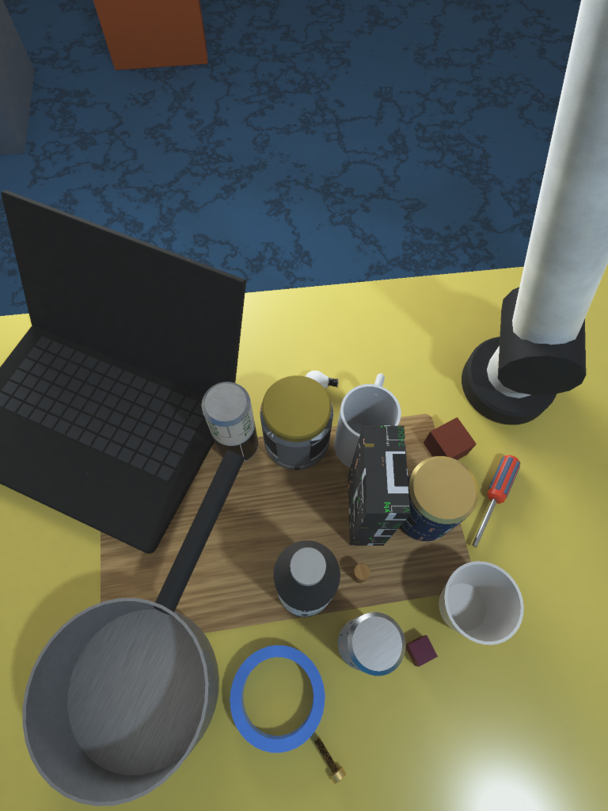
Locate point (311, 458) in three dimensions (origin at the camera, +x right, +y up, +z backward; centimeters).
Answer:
(0.9, -6.5, -65.3)

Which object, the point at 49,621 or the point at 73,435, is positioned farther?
the point at 73,435

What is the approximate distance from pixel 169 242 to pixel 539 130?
1343 millimetres

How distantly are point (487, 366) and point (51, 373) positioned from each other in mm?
584

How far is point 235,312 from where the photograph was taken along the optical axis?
1.985 feet

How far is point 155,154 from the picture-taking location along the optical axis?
5.953ft

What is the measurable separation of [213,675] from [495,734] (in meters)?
0.307

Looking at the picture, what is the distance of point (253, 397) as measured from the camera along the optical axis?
72.9 cm

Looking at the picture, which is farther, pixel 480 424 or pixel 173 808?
pixel 480 424

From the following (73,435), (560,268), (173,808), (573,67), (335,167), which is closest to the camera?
(573,67)

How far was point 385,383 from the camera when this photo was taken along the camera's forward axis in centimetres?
74.0

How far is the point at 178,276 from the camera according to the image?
1.978 ft

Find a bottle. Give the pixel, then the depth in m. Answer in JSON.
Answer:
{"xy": [306, 577], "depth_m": 0.446}

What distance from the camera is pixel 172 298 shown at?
62.6 cm

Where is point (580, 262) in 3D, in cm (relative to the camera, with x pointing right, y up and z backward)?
(23.8, 12.3, -46.1)

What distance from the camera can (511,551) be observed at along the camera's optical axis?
2.132ft

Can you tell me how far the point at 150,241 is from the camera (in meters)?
1.662

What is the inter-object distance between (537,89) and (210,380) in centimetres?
196.9
